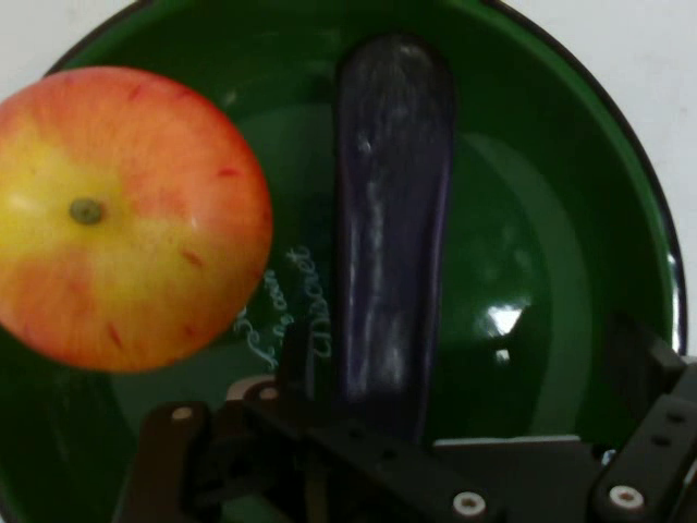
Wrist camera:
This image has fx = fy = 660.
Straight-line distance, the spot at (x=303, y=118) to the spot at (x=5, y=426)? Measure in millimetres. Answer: around 139 millimetres
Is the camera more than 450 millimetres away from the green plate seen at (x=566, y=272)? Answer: no
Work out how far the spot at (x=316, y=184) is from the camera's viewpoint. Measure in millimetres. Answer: around 234 millimetres
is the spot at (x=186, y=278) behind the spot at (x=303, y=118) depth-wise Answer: no
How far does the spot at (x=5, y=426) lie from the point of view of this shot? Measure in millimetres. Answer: around 206 millimetres
